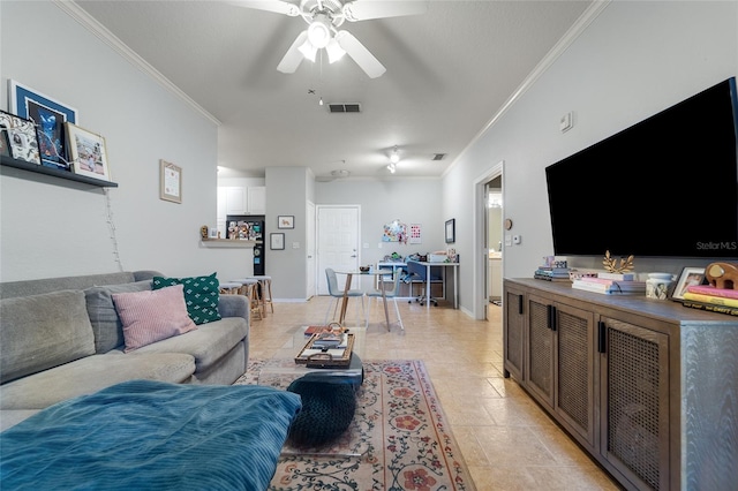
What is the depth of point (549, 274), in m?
2.125
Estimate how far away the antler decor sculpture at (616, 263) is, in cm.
171.7
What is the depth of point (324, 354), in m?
1.805
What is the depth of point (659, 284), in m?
1.363
